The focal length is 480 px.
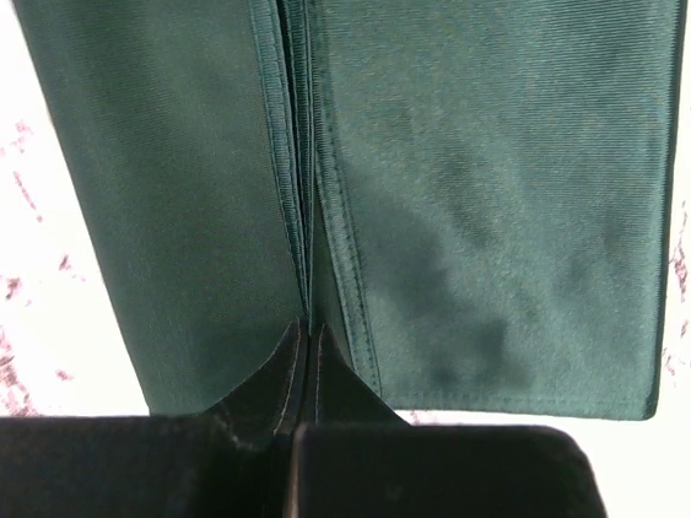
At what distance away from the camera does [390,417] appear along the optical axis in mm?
80

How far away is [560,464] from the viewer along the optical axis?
0.03 meters

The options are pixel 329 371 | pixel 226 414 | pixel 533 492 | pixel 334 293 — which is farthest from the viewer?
pixel 334 293

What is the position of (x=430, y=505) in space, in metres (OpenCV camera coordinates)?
(0.005, 0.016, 0.030)

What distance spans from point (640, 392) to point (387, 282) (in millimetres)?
99

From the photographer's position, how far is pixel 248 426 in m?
0.07

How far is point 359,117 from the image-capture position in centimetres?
13.3

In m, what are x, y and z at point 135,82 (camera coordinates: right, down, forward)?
(-0.058, -0.048, 0.131)

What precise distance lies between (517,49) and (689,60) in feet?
0.17

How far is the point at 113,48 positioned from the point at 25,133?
3.7cm

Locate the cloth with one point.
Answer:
[302,251]

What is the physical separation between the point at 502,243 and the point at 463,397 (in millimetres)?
56

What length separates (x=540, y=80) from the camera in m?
0.13

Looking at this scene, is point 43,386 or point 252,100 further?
point 43,386

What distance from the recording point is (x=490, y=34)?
0.414ft

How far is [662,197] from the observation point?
0.466ft

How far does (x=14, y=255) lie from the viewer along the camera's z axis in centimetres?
14.7
